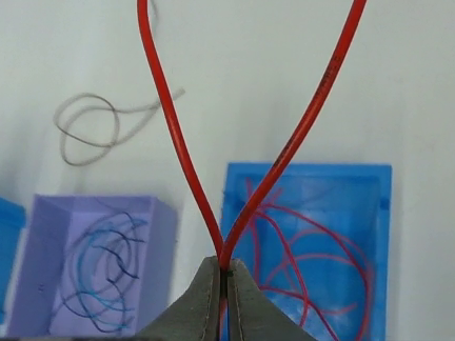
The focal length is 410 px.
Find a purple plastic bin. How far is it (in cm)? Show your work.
Pixel: (95, 274)
Edges: (22, 266), (171, 266)
Size in the image = 171 - 22 = 149 px
Physical size ≈ 18.0 cm
Distance from the camera = focal length × physical size / size in the image = 410 × 18.0 / 149 = 49.5 cm
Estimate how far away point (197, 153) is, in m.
0.544
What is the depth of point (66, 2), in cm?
69.4
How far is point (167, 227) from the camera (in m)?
0.497
